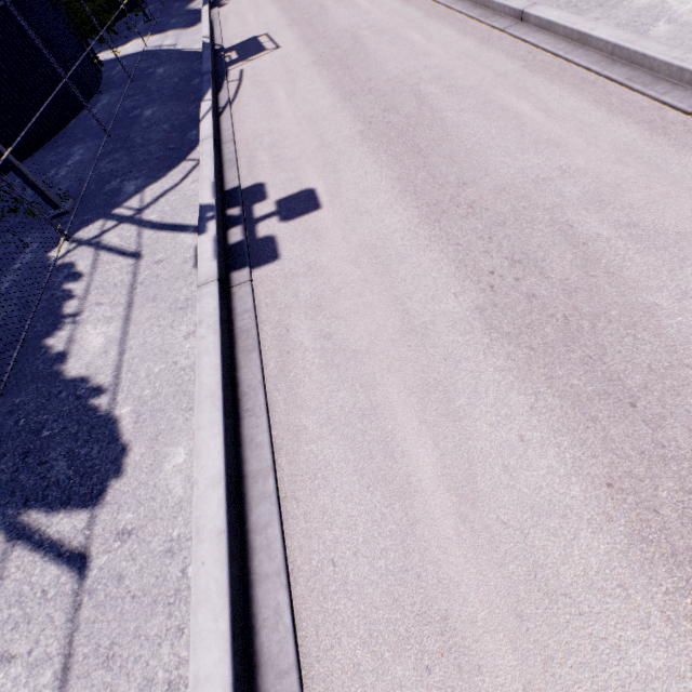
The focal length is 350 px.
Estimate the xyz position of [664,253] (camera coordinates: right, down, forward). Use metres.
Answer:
(3.42, -0.99, 3.71)

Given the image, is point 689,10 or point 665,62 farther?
point 689,10

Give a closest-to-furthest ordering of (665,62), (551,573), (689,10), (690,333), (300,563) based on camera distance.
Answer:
(551,573)
(300,563)
(690,333)
(665,62)
(689,10)

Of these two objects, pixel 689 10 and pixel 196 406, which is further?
pixel 689 10

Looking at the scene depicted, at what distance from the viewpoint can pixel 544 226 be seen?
434cm

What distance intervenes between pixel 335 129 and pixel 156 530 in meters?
7.60

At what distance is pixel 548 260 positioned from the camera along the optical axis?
159 inches

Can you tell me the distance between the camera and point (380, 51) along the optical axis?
9.02 m

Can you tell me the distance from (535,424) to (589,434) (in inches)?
16.1

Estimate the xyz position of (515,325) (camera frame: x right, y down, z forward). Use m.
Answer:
(1.80, -0.21, 3.69)

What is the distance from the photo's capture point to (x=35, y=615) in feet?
11.1

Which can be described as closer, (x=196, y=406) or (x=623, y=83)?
(x=196, y=406)

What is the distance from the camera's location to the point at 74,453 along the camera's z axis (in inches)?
172

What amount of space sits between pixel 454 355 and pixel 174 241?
5855mm

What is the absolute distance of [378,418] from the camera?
3.49 m

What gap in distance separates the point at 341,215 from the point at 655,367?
14.4 ft

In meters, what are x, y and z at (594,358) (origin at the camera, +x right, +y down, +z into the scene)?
(2.36, 0.12, 3.29)

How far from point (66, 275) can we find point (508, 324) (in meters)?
7.59

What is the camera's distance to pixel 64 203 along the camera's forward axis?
8.16 metres

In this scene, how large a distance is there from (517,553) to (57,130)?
17.3 m

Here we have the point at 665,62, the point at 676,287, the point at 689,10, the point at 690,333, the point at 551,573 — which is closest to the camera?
the point at 551,573

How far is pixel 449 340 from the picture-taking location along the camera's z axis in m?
3.79

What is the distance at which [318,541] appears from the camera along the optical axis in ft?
9.91
